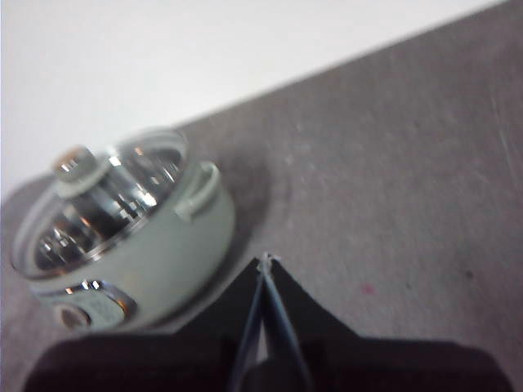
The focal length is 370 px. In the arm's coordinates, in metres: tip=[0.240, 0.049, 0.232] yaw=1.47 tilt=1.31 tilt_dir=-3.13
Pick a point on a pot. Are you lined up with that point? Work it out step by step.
Pot: at (139, 246)
Where the gripper would land, going straight down: below the picture
Gap right in the picture: about -0.180 m
Gap up in the picture: about 0.170 m
Picture right, in the arm's axes = (cos(yaw), sin(yaw)) = (cos(1.47), sin(1.47)) = (0.101, 0.995)
Picture up, in the arm's axes = (-sin(yaw), cos(yaw)) = (-0.995, 0.101)
Move = gap right * picture right + gap up * picture up = -0.180 * (0.101, 0.995) + 0.170 * (-0.995, 0.101) = (-0.187, -0.162) m
New position = tip + move = (0.240, 0.049) + (-0.187, -0.162) = (0.053, -0.113) m
Length of the move = sqrt((-0.187)^2 + (-0.162)^2) = 0.247 m
Lined up (within 0.02 m)? 0.247 >= 0.02, so no
